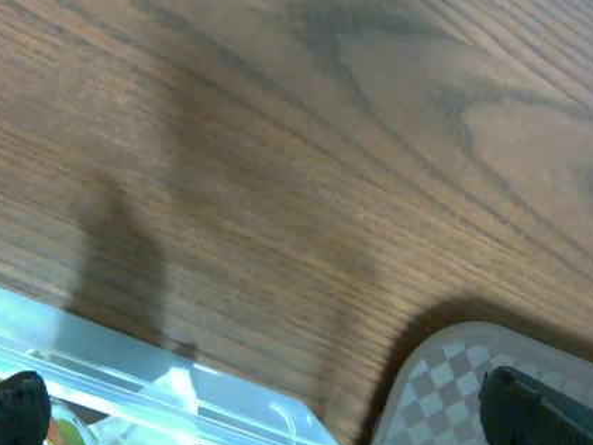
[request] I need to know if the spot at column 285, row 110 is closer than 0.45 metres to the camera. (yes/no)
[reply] Yes.
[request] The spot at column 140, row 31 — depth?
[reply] About 0.226 metres.
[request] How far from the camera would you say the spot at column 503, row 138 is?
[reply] About 0.279 metres.
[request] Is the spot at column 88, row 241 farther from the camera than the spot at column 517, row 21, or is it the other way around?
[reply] The spot at column 517, row 21.
